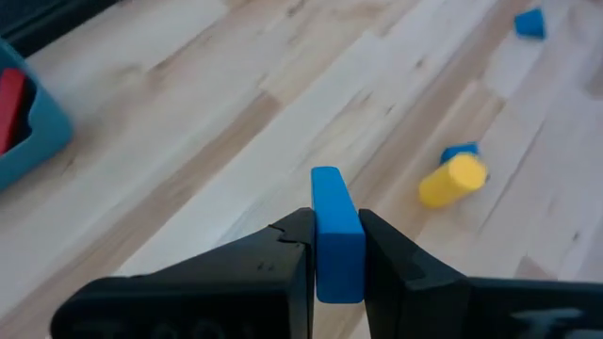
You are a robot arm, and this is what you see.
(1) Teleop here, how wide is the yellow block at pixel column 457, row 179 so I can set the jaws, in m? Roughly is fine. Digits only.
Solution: 0.03
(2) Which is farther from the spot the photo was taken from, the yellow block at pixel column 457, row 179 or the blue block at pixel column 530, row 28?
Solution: blue block
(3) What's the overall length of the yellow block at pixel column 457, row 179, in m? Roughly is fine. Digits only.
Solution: 0.06
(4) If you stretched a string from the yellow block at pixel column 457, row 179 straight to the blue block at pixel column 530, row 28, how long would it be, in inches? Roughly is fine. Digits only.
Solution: 11
